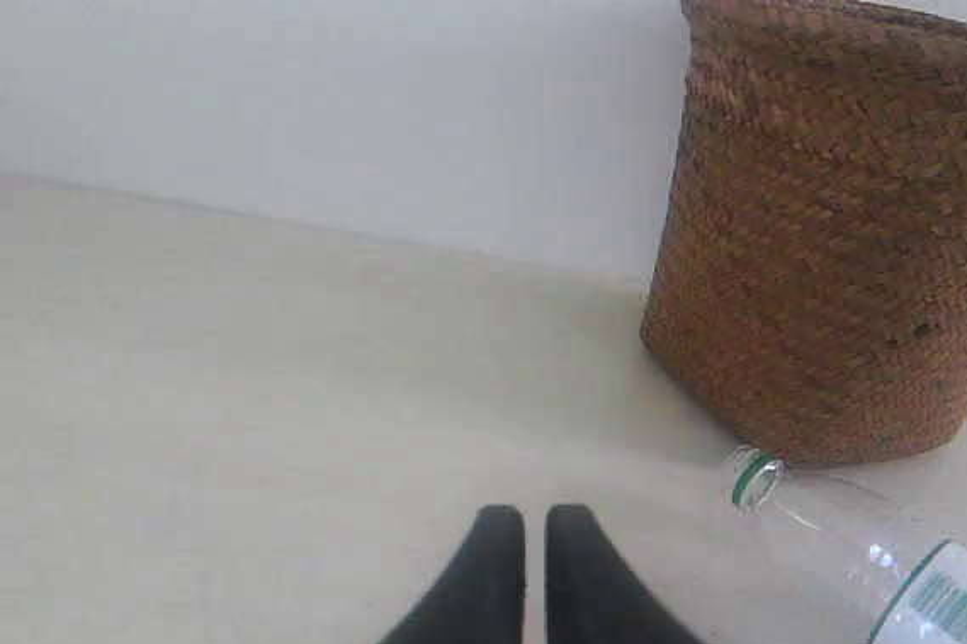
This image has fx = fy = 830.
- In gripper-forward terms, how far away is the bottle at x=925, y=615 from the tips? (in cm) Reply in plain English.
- The forward distance from the fingertips along the gripper's axis to the bottle at x=925, y=615 is 19.6cm.
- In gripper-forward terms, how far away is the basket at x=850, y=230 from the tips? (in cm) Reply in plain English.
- The forward distance from the fingertips along the gripper's axis to the basket at x=850, y=230 is 30.8cm.
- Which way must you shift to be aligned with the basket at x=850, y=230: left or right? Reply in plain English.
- Relative to my fingers, the basket at x=850, y=230 is on my right.
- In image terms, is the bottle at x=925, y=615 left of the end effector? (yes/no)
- No
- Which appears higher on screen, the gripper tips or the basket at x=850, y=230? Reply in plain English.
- In the frame, the basket at x=850, y=230 appears higher than the gripper tips.
